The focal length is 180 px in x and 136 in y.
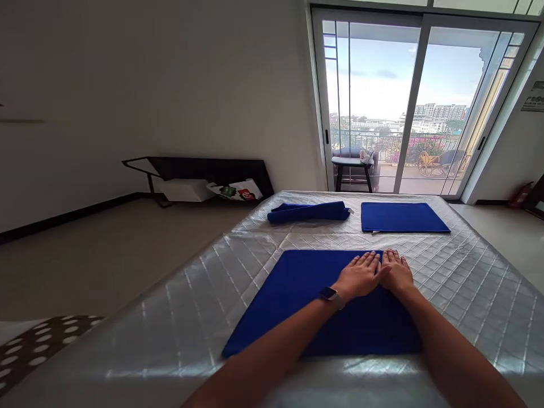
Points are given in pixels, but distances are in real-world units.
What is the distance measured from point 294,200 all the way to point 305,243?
412 mm

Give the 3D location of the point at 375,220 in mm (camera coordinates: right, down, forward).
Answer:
(370, 87, 645)

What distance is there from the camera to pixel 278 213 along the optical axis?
0.80 meters

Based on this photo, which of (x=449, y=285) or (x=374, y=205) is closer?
(x=449, y=285)

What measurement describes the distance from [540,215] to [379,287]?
308.3 centimetres

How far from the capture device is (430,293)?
316 millimetres

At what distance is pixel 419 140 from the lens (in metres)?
3.88

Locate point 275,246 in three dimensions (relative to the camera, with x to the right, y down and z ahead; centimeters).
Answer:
(0.7, 17.8, 66.0)

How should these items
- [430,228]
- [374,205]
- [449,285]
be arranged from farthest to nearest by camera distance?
[374,205]
[430,228]
[449,285]

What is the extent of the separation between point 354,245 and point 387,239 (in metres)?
0.12

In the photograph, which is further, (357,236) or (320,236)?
(320,236)

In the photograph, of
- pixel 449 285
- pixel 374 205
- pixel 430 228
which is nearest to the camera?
pixel 449 285

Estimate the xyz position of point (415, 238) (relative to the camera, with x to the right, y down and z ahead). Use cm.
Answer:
(44.5, 15.9, 49.2)

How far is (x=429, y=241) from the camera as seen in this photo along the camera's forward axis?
461mm

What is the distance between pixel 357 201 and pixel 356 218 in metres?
0.17

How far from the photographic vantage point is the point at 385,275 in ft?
1.18

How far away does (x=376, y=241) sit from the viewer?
0.53 m

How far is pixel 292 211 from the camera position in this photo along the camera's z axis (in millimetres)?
783

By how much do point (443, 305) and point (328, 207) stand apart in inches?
21.48

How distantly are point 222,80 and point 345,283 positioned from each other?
8.376 feet

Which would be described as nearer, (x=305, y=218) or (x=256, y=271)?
(x=256, y=271)

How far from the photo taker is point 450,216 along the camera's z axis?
1.815ft

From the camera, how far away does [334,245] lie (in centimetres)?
57.4
